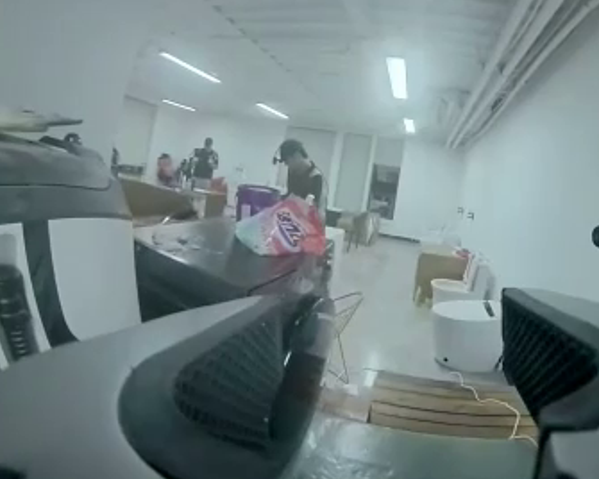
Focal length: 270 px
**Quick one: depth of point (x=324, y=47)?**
8.5 ft.

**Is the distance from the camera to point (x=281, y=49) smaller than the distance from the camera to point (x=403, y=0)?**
Nope.

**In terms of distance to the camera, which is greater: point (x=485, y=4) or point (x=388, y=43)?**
Point (x=388, y=43).

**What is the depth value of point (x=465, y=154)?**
13.7 ft.

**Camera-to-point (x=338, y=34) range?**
7.3 ft.

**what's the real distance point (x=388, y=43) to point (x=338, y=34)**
1.9 ft.

